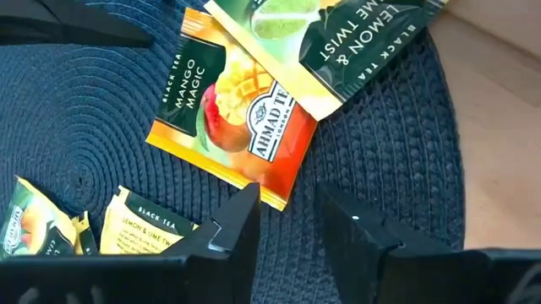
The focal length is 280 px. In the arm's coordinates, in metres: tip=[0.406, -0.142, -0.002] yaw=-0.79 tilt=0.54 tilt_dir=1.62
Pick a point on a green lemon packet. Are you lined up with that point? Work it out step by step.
Green lemon packet: pixel (338, 42)
Going straight down, the gripper lands at: (295, 197)
Gap right in the picture ≈ 0.017 m
Gap up in the picture ≈ 0.057 m
Picture right, in the arm's axes = (cos(yaw), sin(yaw)) = (cos(-0.79), sin(-0.79)) = (0.704, -0.710)
Picture up, in the arm's axes = (-sin(yaw), cos(yaw)) = (0.710, 0.704)
Move = gap right * picture right + gap up * picture up = 0.017 * (0.704, -0.710) + 0.057 * (0.710, 0.704) = (0.052, 0.028) m
Goal = tip + move = (0.406, -0.142) + (0.052, 0.028) = (0.458, -0.114) m
Length of the move = sqrt(0.052^2 + 0.028^2) = 0.059 m
Lined up (within 0.02 m)? 0.059 >= 0.02, so no
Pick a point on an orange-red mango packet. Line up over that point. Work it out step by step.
Orange-red mango packet: pixel (232, 118)
Going straight down, the gripper lands at: (295, 197)
Gap right in the picture ≈ -0.026 m
Gap up in the picture ≈ 0.032 m
Picture right, in the arm's axes = (cos(yaw), sin(yaw)) = (cos(-0.79), sin(-0.79)) = (0.704, -0.710)
Picture up, in the arm's axes = (-sin(yaw), cos(yaw)) = (0.710, 0.704)
Move = gap right * picture right + gap up * picture up = -0.026 * (0.704, -0.710) + 0.032 * (0.710, 0.704) = (0.004, 0.041) m
Goal = tip + move = (0.406, -0.142) + (0.004, 0.041) = (0.410, -0.101) m
Length of the move = sqrt(0.004^2 + 0.041^2) = 0.041 m
Lined up before the move (within 0.02 m)? 0.041 >= 0.02, so no
